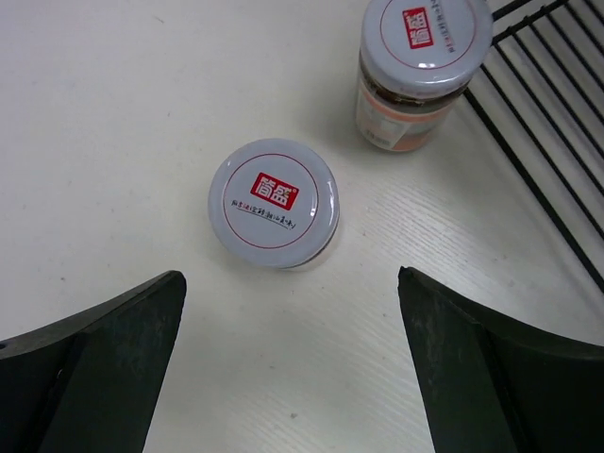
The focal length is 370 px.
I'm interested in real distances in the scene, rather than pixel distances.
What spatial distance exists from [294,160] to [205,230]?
12.3cm

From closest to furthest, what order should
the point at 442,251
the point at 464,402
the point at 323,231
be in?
the point at 464,402 < the point at 323,231 < the point at 442,251

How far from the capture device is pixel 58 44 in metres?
0.30

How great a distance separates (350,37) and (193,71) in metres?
0.12

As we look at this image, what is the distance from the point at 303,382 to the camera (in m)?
0.25

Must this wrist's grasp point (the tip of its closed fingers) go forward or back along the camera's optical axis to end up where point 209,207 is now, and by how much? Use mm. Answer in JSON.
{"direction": "forward", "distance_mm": 27}

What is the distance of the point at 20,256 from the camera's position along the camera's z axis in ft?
0.93

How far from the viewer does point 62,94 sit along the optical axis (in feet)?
0.97

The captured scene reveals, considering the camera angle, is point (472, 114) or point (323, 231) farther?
point (472, 114)

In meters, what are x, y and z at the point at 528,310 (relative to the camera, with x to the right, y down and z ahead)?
(0.147, 0.053, 0.242)

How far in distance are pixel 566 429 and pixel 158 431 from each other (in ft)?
0.87

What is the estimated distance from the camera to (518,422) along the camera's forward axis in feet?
0.22

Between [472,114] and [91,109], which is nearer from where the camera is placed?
[472,114]

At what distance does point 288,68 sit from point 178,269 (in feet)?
0.56

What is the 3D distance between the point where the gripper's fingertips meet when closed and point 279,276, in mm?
113

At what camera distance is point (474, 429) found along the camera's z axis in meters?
0.08

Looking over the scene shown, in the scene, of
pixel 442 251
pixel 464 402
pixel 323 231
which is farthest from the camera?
pixel 442 251

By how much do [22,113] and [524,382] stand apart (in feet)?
1.23

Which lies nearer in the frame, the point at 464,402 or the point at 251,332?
the point at 464,402

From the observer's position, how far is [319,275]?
0.26m

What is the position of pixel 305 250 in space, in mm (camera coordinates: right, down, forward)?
(1, 10, 168)

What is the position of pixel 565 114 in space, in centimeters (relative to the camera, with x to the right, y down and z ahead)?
(18.0, -7.9, 25.4)

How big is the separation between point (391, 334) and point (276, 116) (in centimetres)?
17.5

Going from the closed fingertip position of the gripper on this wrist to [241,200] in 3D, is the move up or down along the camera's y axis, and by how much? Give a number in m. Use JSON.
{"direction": "up", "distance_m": 0.032}

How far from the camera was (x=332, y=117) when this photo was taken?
272 millimetres

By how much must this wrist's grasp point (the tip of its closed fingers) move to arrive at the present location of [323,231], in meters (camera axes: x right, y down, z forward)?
(0.014, -0.018, 0.019)

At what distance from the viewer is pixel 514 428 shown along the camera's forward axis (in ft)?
0.22
